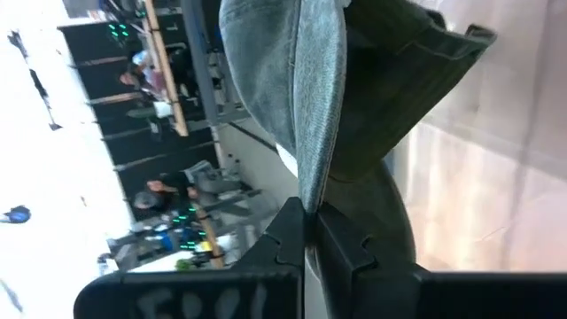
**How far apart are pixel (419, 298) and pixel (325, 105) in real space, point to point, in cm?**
It's about 6.9 centimeters.

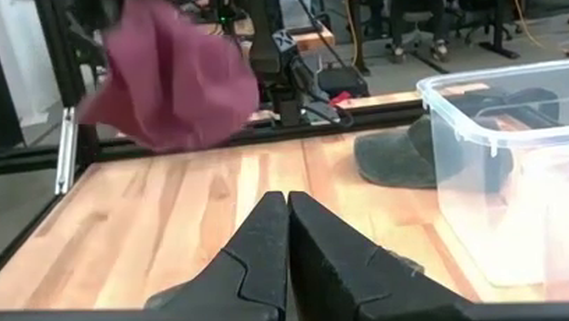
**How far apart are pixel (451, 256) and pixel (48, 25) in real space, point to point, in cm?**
It's about 65.1 centimeters.

